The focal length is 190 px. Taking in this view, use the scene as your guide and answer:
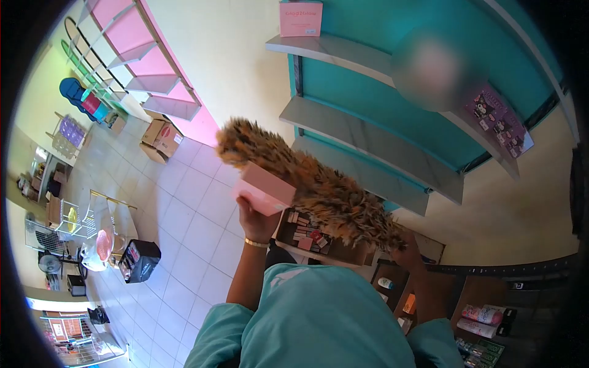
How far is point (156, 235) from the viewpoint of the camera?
128.0cm

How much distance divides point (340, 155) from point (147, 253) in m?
1.587

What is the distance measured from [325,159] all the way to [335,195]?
43.4 cm

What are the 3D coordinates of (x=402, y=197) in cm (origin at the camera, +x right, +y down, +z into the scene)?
(42.8, 2.9, 67.5)

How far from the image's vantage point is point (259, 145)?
31.4 cm

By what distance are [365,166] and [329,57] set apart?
1.638 ft

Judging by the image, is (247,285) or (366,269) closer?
(247,285)

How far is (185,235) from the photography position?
1282 mm

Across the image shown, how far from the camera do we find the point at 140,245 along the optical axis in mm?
1048

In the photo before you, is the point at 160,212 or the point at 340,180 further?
the point at 160,212

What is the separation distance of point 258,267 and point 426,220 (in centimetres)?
104.0

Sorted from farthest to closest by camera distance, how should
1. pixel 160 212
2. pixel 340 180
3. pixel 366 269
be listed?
pixel 160 212, pixel 366 269, pixel 340 180

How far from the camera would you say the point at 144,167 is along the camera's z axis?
146.2cm

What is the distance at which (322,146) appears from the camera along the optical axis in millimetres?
724

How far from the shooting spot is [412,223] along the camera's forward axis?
3.378 ft

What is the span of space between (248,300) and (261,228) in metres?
0.170

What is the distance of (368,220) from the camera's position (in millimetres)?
329

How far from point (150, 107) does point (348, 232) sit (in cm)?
138.9

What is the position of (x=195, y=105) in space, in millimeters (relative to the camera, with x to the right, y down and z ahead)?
(-540, -459, 834)

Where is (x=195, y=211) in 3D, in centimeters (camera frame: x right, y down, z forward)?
(-79.0, 16.7, 133.9)

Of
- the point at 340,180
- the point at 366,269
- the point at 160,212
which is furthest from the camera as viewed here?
the point at 160,212

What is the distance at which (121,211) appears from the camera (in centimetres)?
124.0
